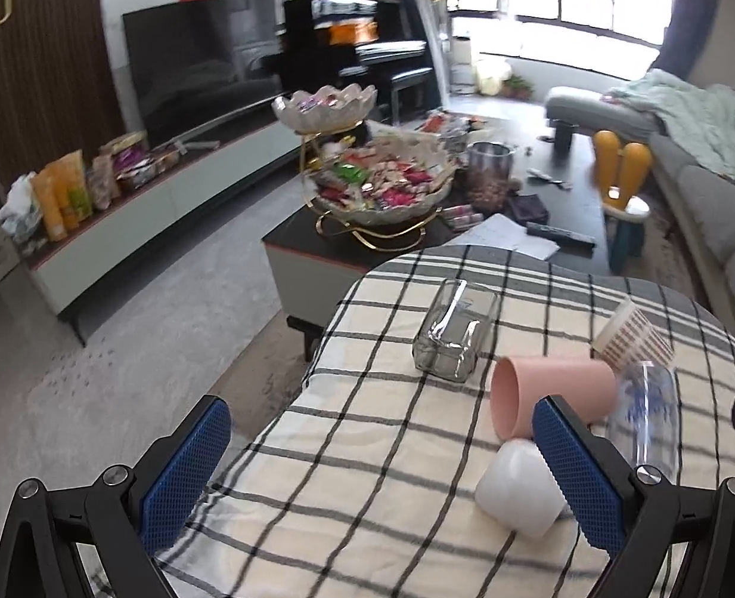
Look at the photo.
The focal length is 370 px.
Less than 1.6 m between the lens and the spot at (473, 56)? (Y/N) N
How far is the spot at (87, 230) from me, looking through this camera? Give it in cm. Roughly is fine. about 101 cm
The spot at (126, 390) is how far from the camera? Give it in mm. about 963 mm
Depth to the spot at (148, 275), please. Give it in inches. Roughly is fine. about 56 in
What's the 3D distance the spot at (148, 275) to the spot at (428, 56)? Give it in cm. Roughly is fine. about 282 cm
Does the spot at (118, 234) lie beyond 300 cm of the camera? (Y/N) N
